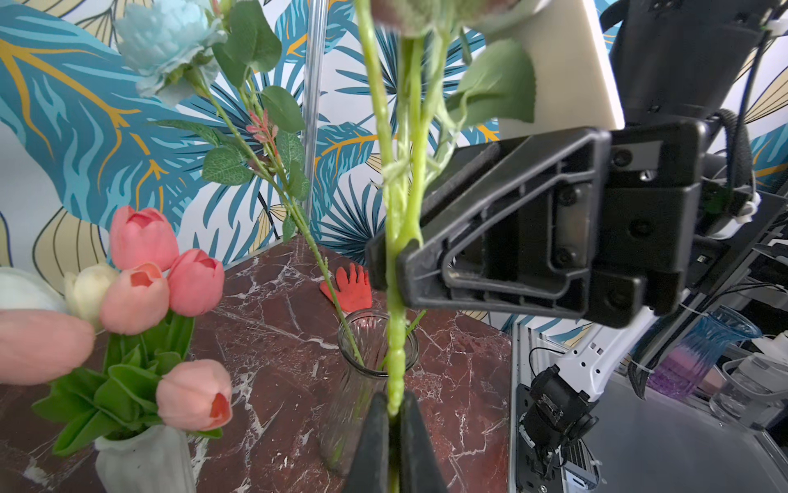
Let's figure out how wide the pink tulip at pixel x=195, y=389 is. (Unit: mm) Approximately 41 mm
Find the real distance, not the image one, between the red glove at pixel x=354, y=293 and the pink tulip at pixel x=195, y=389. (Unit: mm) Approximately 565 mm
Let me know the depth of the white ribbed vase. (Unit: mm) Approximately 237 mm
Estimate how far from the lens the red glove is. (Unit: mm) Approximately 715 mm
